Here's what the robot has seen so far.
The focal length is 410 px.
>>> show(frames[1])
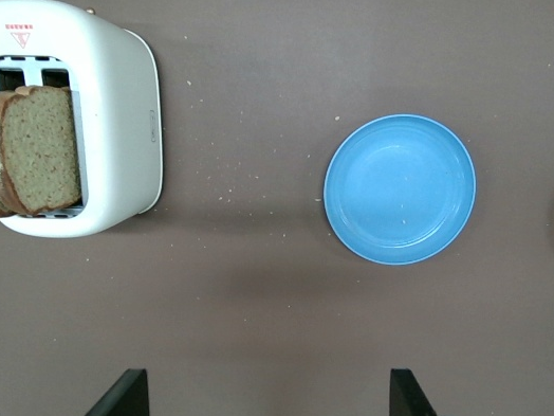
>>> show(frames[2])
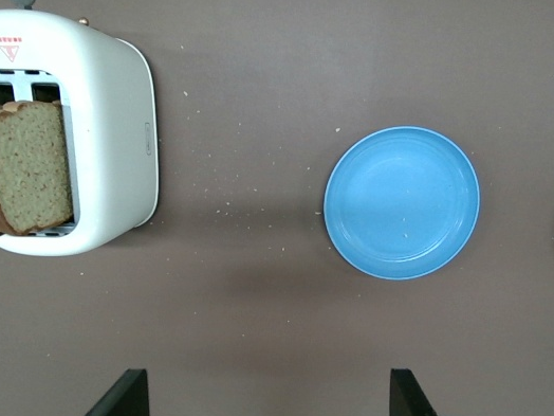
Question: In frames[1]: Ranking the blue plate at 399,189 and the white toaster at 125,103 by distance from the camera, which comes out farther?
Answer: The blue plate.

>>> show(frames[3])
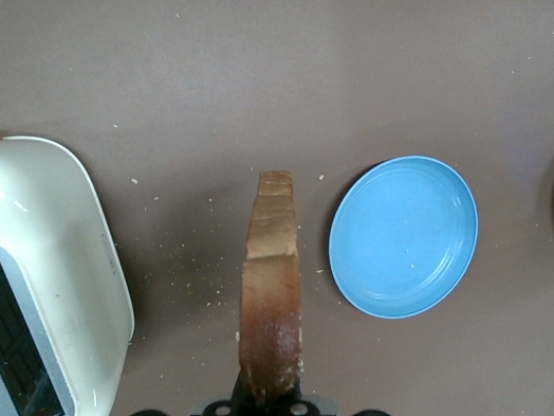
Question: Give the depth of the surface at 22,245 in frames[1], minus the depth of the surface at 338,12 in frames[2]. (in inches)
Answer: 4 inches.

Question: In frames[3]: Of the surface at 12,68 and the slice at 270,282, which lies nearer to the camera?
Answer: The slice at 270,282.

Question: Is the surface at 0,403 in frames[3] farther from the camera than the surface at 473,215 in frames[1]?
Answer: No.

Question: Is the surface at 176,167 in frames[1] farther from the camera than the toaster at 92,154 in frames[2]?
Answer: Yes.

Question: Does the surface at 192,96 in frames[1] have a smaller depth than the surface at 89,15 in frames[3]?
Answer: No.

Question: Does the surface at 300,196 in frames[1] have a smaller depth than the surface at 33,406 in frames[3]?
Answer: No.

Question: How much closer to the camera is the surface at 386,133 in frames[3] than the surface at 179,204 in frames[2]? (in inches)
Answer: 3 inches.

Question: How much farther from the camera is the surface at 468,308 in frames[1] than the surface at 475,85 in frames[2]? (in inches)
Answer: 3 inches.

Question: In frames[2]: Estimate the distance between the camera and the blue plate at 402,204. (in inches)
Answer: Around 21 inches.

